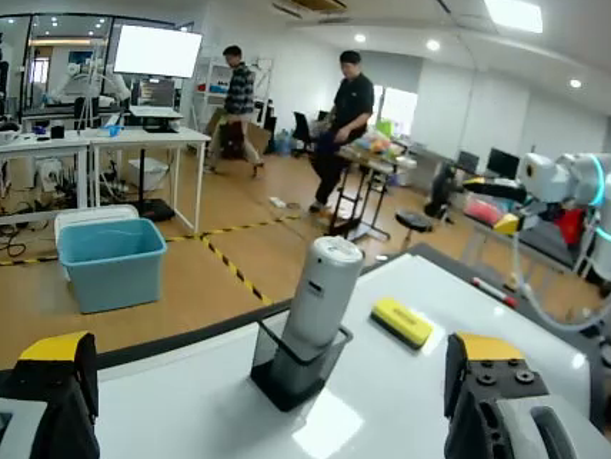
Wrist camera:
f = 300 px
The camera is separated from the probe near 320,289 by 9.8 in.
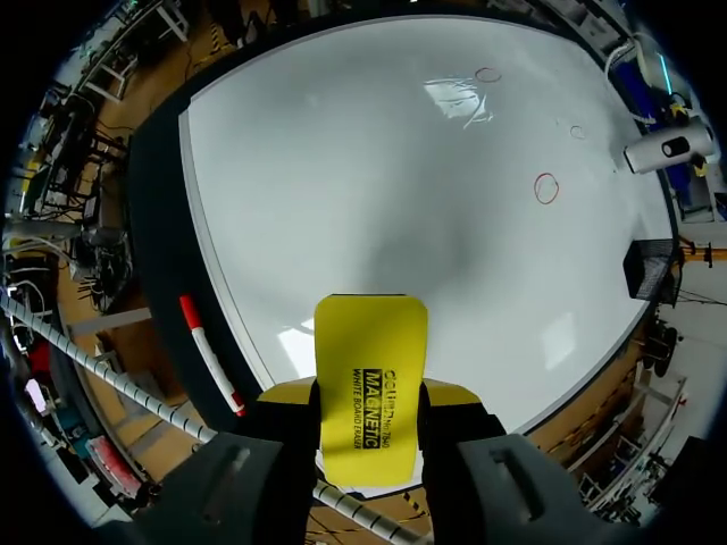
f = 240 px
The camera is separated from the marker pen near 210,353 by 7.9 in.
